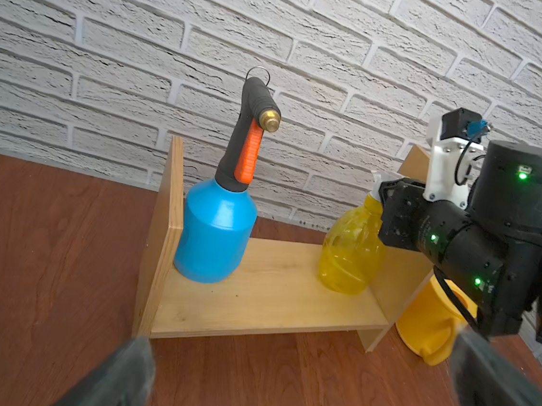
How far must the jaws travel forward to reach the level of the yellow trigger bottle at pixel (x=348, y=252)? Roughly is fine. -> 28 cm.
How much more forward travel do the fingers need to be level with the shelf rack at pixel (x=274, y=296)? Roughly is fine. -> 26 cm.
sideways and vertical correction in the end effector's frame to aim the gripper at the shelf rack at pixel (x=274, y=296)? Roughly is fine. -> 4 cm left, 26 cm down.
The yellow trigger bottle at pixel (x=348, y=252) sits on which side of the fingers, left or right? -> Right.
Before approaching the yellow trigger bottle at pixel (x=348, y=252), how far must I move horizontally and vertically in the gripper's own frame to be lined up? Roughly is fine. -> 6 cm right, 21 cm down.
